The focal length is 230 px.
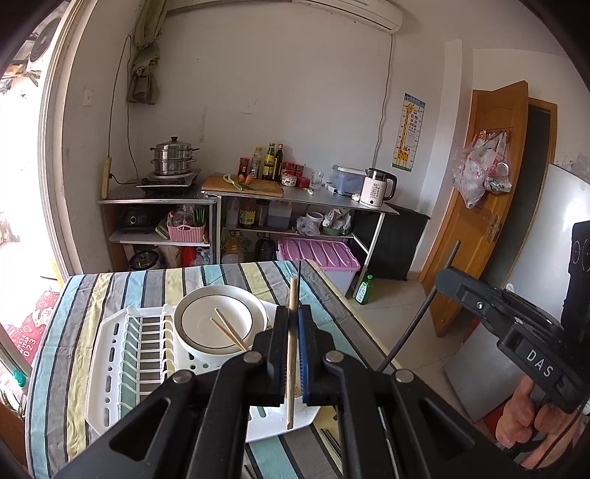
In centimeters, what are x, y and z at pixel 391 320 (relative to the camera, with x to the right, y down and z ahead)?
(73.6, 49.3, 150.1)

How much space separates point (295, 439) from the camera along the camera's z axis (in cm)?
24.5

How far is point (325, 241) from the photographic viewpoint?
5.590 feet

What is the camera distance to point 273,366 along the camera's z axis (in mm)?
74

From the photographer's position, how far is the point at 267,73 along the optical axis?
1.17 metres

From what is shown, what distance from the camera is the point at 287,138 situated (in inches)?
56.09

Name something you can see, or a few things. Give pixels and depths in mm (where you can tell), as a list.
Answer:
- white bowl (218, 331)
- striped cloth (73, 294)
- wooden chopstick (291, 353)
- pink-lidded bin (317, 254)
- black chopstick (413, 324)
- white drying rack (110, 361): 265 mm

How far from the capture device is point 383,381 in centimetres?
6.8

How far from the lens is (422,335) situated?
4.551ft

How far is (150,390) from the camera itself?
0.25 m

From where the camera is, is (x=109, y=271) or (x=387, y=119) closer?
(x=109, y=271)

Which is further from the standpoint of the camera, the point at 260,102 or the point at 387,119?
the point at 387,119

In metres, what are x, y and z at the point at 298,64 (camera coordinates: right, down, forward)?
(0.049, -1.302, 1.164)

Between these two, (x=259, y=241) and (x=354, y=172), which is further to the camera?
(x=259, y=241)

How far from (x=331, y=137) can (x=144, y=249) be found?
152.6 centimetres

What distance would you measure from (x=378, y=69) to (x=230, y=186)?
1.46m

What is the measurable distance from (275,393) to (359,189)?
154.5 centimetres

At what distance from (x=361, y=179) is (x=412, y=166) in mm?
712
